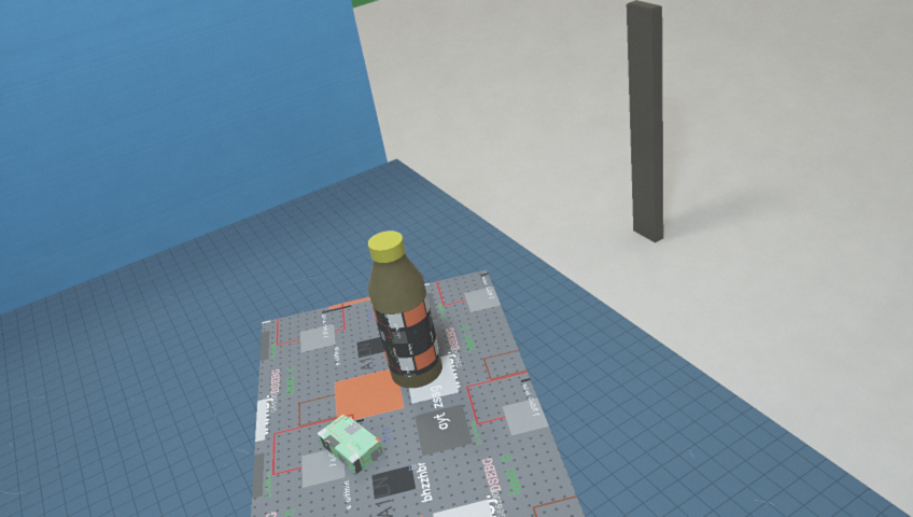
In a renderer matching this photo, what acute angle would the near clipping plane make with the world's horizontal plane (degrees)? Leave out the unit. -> 57
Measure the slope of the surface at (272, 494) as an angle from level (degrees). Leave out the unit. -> 0
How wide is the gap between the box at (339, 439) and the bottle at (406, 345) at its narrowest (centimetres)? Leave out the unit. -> 6.2
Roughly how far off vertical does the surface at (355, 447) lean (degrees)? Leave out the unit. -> 90
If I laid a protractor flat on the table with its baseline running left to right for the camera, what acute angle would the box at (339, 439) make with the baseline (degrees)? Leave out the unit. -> 47
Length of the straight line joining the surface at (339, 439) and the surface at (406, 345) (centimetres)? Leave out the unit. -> 10.1
